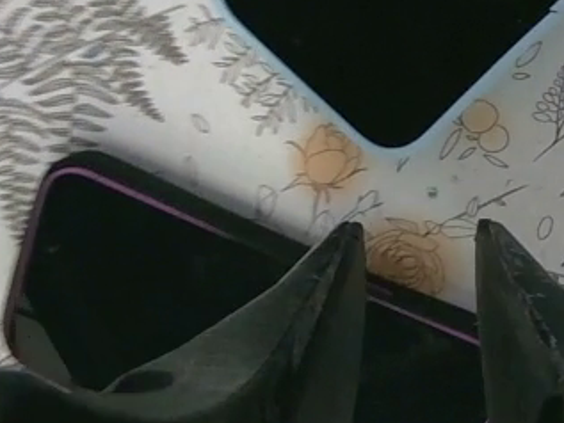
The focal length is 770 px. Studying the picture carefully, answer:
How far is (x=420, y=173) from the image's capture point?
218mm

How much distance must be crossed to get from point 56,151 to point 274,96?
72 mm

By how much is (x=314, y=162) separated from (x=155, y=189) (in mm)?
46

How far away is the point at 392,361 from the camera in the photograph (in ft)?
0.75

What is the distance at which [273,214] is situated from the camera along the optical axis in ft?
0.77

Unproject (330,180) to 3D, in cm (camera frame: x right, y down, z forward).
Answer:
(1.5, -0.9, 22.6)

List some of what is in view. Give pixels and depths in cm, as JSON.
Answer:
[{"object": "black phone", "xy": [177, 279], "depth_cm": 23.8}]

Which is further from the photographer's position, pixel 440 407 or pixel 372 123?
pixel 440 407

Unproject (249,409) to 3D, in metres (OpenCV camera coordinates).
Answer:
(-0.002, 0.017, 0.068)

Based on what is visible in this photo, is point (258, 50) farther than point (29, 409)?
Yes

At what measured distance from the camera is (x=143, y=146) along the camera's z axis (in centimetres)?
23.9

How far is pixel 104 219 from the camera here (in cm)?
23.6

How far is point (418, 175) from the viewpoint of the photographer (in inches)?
8.59

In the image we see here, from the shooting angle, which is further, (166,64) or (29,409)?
(166,64)

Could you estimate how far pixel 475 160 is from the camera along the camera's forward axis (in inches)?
8.35

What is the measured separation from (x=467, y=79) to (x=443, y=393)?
9.5 centimetres

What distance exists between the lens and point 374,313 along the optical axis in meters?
0.23

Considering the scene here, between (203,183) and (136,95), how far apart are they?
0.107ft
